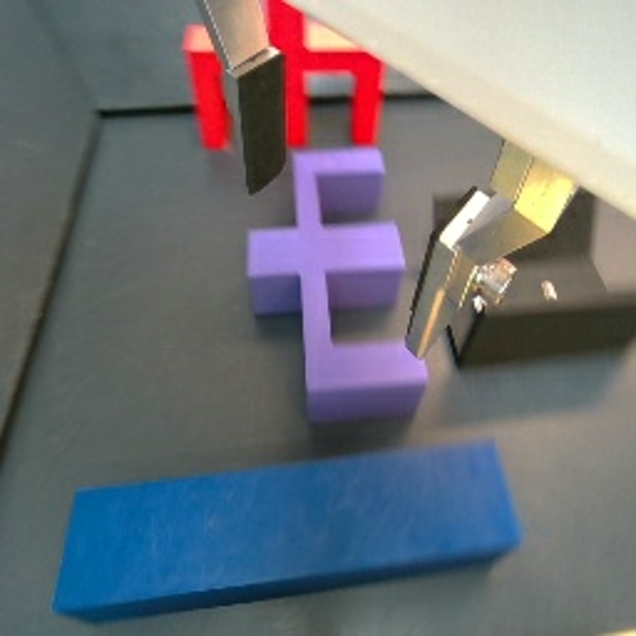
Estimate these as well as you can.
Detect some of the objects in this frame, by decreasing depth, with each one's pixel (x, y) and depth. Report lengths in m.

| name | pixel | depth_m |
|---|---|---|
| red plastic block | [214, 120] | 0.332 |
| purple plastic block | [311, 269] | 0.246 |
| blue rectangular block | [284, 530] | 0.170 |

